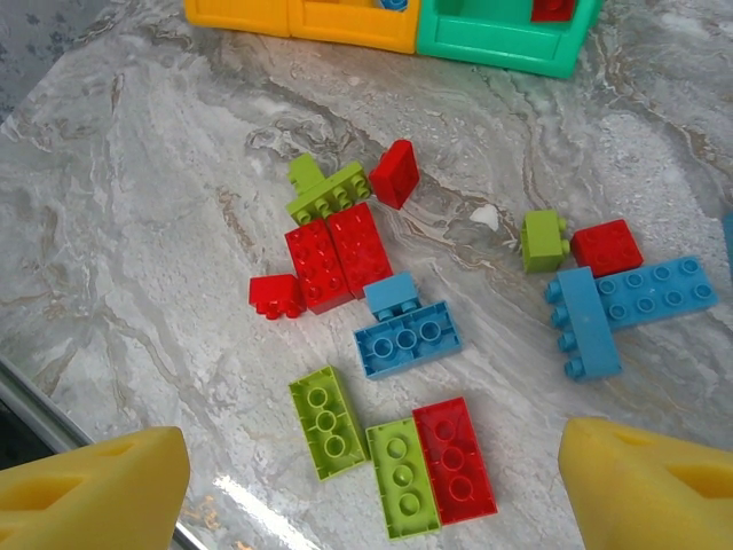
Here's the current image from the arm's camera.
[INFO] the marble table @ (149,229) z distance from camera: 392 millimeters
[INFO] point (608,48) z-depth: 351 millimeters
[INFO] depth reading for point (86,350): 364 millimeters
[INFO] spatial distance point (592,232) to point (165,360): 320 millimeters
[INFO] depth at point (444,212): 334 millimeters
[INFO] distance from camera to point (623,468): 72 millimeters
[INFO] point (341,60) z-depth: 411 millimeters
